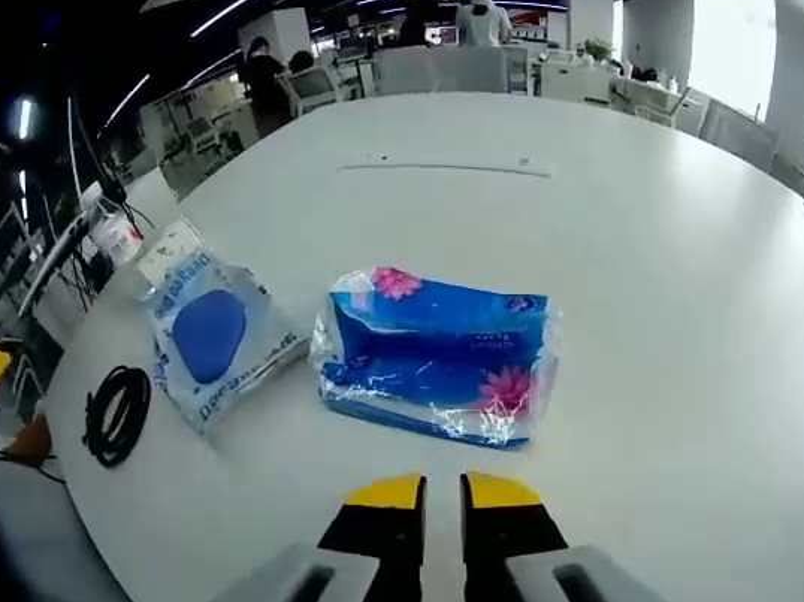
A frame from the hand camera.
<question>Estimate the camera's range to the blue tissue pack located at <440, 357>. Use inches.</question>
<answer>Depth: 7 in.</answer>
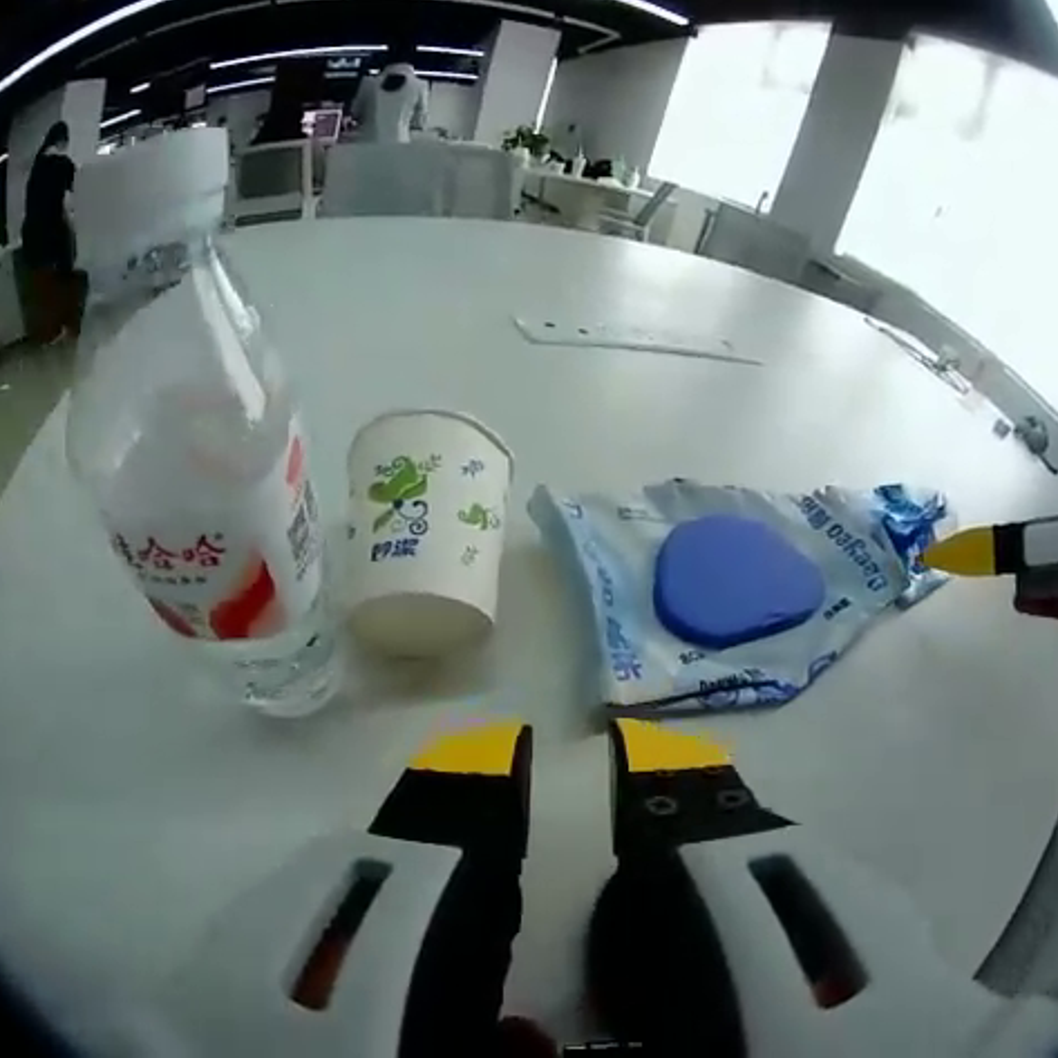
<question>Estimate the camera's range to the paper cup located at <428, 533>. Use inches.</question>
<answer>Depth: 6 in.</answer>
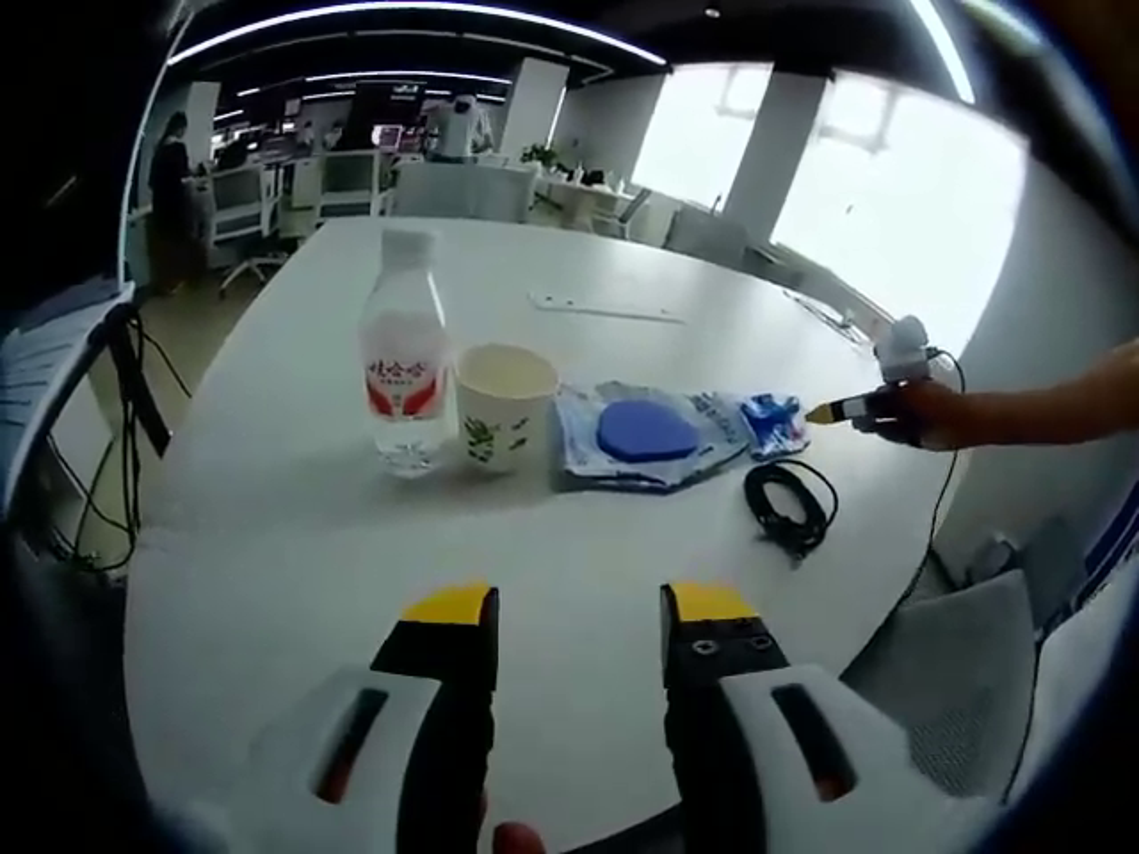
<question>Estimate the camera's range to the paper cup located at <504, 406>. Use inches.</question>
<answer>Depth: 9 in.</answer>
